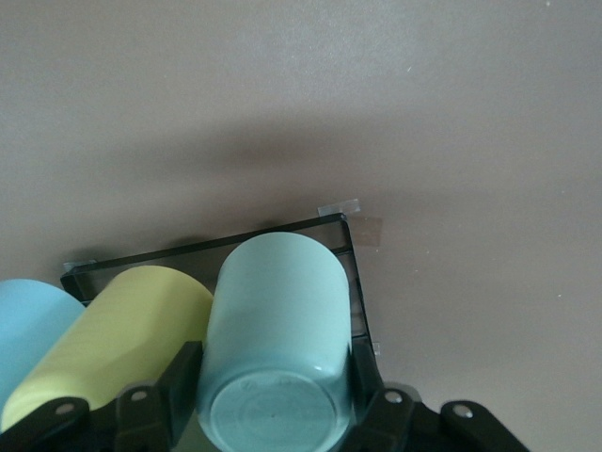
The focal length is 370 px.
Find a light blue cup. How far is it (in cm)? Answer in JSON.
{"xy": [273, 395], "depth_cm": 12.0}
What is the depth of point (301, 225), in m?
0.270
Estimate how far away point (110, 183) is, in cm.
26.4
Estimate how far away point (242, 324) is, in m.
0.133
